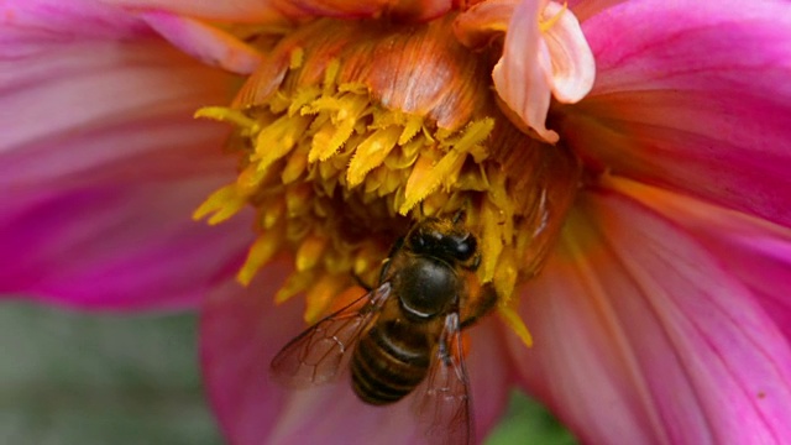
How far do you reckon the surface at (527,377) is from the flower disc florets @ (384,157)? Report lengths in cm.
2.4

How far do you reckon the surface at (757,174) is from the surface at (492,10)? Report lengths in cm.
1.7

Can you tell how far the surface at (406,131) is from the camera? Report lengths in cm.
12.0

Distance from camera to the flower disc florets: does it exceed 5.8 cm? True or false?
True

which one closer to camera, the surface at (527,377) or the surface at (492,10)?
surface at (492,10)

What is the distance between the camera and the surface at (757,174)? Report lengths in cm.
11.4

